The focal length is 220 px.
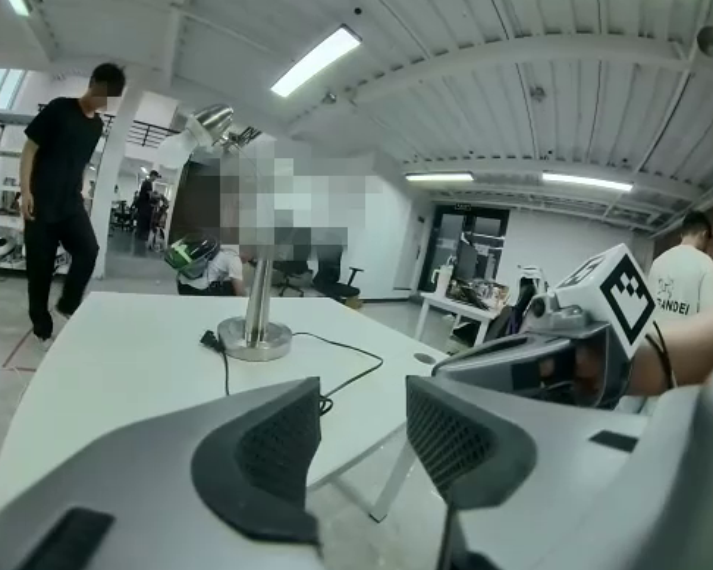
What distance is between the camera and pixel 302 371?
38.1cm

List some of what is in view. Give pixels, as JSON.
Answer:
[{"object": "person", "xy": [60, 194]}]

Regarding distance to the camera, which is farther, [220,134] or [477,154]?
[477,154]

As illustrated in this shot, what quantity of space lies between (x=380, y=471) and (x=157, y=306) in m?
0.574

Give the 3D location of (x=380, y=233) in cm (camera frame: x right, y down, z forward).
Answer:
(46.6, -99.2, 416.9)

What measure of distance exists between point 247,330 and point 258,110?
400.5 cm

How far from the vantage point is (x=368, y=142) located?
3434 mm

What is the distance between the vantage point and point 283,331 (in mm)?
453

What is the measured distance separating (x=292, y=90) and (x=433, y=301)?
2.520 meters

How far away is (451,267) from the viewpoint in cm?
183.7

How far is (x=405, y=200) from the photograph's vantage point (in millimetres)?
4429

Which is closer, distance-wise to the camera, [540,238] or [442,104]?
[442,104]

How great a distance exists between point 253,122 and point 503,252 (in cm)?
533.5

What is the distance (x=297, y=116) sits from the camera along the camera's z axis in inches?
115.82

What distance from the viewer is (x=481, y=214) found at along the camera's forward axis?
14.480ft

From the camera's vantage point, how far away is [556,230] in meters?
3.400

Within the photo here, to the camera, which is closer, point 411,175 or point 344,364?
point 344,364

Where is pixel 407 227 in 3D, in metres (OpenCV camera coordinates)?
(1.101, -1.245, 4.639)
